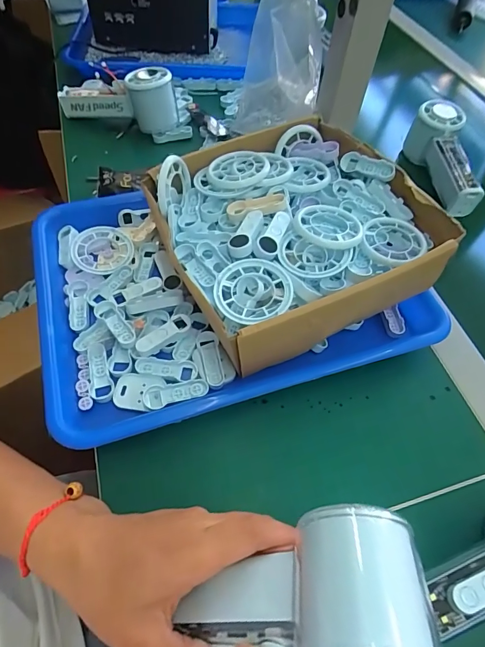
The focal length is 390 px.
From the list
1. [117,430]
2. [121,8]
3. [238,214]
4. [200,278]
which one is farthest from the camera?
[121,8]

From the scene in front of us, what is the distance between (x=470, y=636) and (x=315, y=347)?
22.3 cm

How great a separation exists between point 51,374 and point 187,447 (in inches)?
4.78

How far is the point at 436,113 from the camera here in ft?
1.56

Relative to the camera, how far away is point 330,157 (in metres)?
0.37

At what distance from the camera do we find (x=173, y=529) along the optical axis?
0.21 m

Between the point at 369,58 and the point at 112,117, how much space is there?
317 millimetres

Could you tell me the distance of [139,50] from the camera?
2.014 ft

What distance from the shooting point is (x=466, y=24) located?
2.377 ft

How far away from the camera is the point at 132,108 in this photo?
0.49m

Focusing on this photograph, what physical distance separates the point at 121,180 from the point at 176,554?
1.174ft

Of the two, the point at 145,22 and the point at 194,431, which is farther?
the point at 145,22

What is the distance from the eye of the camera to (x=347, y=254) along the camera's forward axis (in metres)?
0.31

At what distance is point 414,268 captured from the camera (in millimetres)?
283

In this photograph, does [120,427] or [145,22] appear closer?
[120,427]

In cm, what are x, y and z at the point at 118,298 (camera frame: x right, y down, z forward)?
(-11.4, -2.3, 36.2)

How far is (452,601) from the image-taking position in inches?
8.53

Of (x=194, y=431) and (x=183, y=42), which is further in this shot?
(x=183, y=42)

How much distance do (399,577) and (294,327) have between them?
15.7 centimetres

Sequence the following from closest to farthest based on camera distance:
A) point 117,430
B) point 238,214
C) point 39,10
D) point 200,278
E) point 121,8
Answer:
point 117,430, point 200,278, point 238,214, point 121,8, point 39,10

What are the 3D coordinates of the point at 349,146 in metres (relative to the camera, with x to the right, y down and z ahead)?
(0.100, -0.166, 0.370)

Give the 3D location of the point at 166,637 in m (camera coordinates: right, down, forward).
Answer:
(-0.036, 0.150, 0.188)

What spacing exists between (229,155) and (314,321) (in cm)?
18.6
